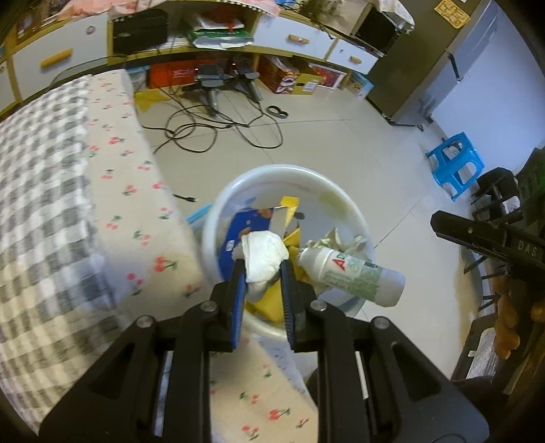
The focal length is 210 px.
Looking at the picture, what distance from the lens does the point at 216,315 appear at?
73mm

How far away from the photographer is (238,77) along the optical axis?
0.72m

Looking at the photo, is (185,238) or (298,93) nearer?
(185,238)

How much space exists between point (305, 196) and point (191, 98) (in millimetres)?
681

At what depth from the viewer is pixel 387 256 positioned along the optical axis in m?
0.65

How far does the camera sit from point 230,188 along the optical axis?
19.7 cm

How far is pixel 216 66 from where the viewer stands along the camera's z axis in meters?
0.63

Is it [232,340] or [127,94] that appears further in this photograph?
[127,94]

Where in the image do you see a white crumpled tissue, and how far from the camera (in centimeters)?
(264, 254), 11.0 centimeters

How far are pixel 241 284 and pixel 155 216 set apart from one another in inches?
4.18

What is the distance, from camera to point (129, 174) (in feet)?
0.54

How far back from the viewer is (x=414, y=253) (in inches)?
28.02

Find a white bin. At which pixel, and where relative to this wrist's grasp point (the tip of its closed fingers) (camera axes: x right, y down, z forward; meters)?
(327, 184), offset (0.075, -0.070, 0.109)

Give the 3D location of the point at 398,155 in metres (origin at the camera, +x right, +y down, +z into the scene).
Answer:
(0.819, -0.358, 1.054)

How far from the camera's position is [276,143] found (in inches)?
27.80

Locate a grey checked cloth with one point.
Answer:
(41,191)

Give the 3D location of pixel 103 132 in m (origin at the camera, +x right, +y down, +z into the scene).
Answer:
(-0.183, -0.094, 0.173)

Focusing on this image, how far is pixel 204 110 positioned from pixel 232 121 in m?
0.12

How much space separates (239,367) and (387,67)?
5.935 ft
